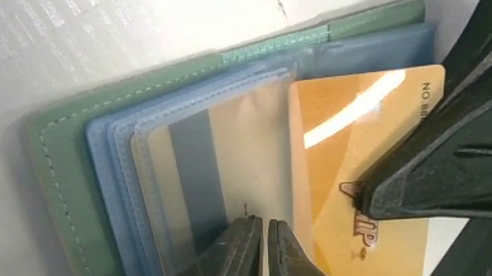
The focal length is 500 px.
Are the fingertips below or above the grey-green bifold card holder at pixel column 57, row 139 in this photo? below
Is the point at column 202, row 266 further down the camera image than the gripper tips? yes
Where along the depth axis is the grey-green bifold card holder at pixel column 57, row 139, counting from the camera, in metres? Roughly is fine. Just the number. 0.11
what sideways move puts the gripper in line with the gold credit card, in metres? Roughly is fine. right by 0.03
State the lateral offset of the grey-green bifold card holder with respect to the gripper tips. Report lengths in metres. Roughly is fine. left by 0.05
